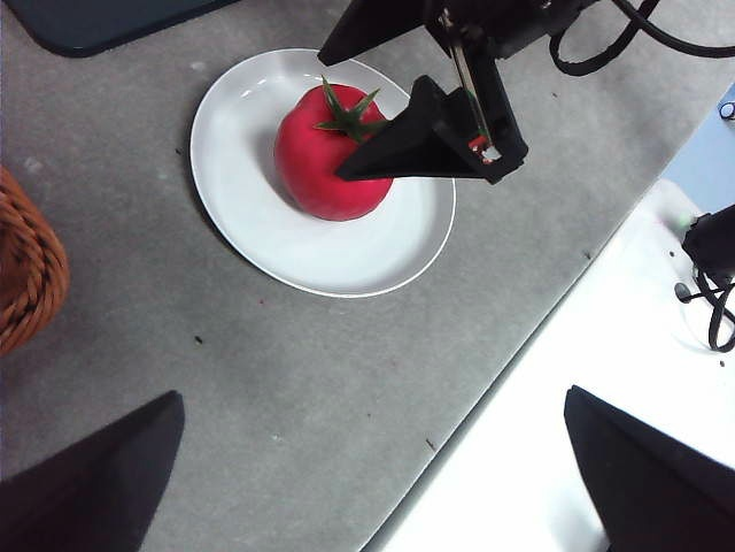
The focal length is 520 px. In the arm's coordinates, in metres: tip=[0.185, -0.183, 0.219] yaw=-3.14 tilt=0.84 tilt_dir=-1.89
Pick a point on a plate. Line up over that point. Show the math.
Plate: pixel (369, 255)
Going straight down, the gripper lands at: (262, 469)
Gap right in the image ≈ 0.059 m
Gap up in the image ≈ 0.140 m
Image right, in the arm's axes = (cos(yaw), sin(yaw)) = (cos(-3.14), sin(-3.14)) = (-1.000, -0.002)
Image up, in the arm's axes = (-sin(yaw), cos(yaw)) = (0.002, -1.000)
Move = gap right × image right + gap up × image up = 0.059 × (-1.000, -0.002) + 0.140 × (0.002, -1.000) = (-0.059, -0.140) m
New position = tip + move = (0.185, -0.183) + (-0.059, -0.140) = (0.126, -0.323) m
Length of the move = √((-0.059)² + (-0.140)²) = 0.152 m
Lined up already (within 0.02 m)? 0.152 ≥ 0.02, so no
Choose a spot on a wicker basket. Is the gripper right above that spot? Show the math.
Wicker basket: pixel (35, 267)
Going straight down, the gripper lands at: (262, 469)
Gap right in the image ≈ -0.114 m
Gap up in the image ≈ 0.074 m
Image right, in the arm's axes = (cos(yaw), sin(yaw)) = (cos(-3.14), sin(-3.14)) = (-1.000, -0.002)
Image up, in the arm's axes = (-sin(yaw), cos(yaw)) = (0.002, -1.000)
Move = gap right × image right + gap up × image up = -0.114 × (-1.000, -0.002) + 0.074 × (0.002, -1.000) = (0.114, -0.074) m
New position = tip + move = (0.185, -0.183) + (0.114, -0.074) = (0.299, -0.257) m
Length of the move = √(0.114² + (-0.074)²) = 0.136 m
Lined up (within 0.02 m)? 0.136 ≥ 0.02, so no
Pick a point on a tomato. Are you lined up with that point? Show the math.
Tomato: pixel (335, 117)
Going straight down, the gripper lands at: (262, 469)
Gap right in the image ≈ 0.016 m
Gap up in the image ≈ 0.194 m
Image right, in the arm's axes = (cos(yaw), sin(yaw)) = (cos(-3.14), sin(-3.14)) = (-1.000, -0.002)
Image up, in the arm's axes = (-sin(yaw), cos(yaw)) = (0.002, -1.000)
Move = gap right × image right + gap up × image up = 0.016 × (-1.000, -0.002) + 0.194 × (0.002, -1.000) = (-0.016, -0.194) m
New position = tip + move = (0.185, -0.183) + (-0.016, -0.194) = (0.169, -0.377) m
Length of the move = √((-0.016)² + (-0.194)²) = 0.195 m
Lined up (within 0.02 m)? 0.195 ≥ 0.02, so no
